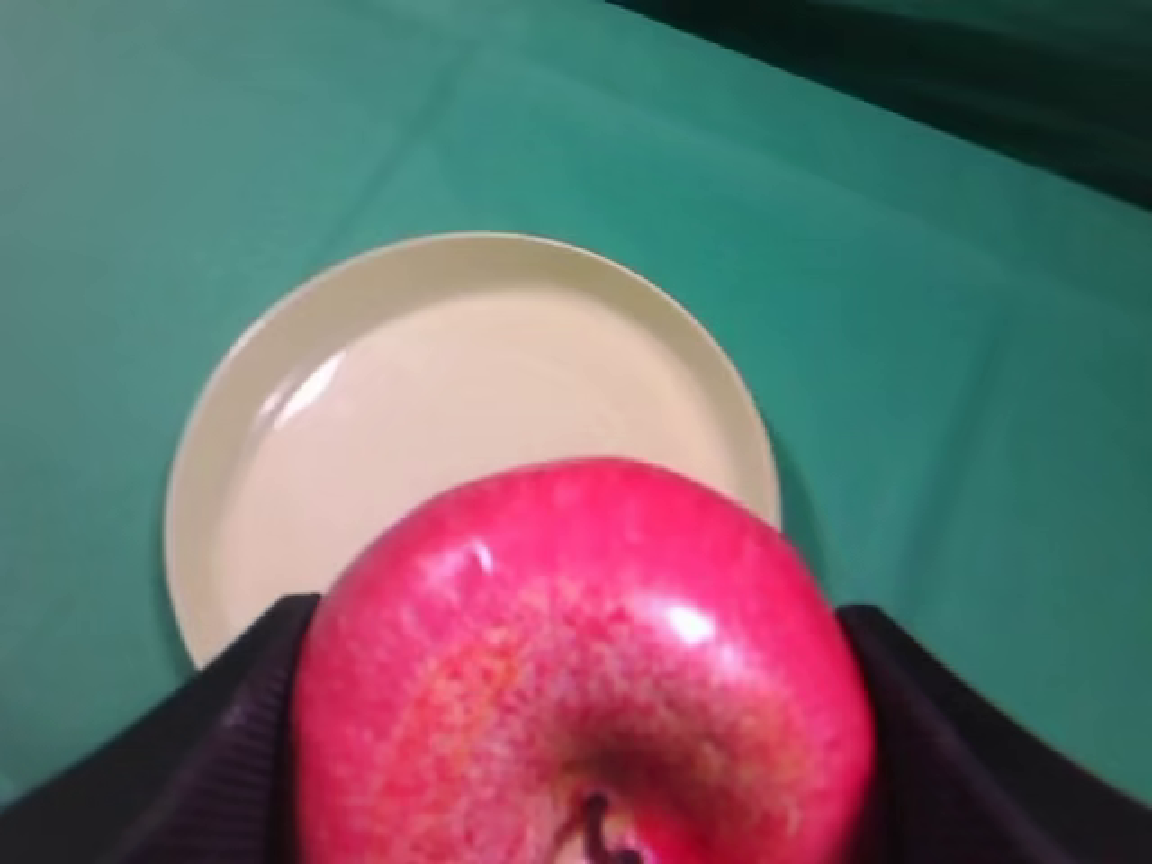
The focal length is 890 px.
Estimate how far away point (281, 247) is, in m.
0.334
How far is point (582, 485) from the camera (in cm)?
9.5
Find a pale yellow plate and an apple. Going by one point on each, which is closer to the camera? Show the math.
Pale yellow plate: pixel (450, 396), depth ≈ 30.2 cm
Apple: pixel (576, 666), depth ≈ 8.5 cm
Compare the depths: 8.5 < 30.2
Answer: apple
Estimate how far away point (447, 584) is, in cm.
8.9
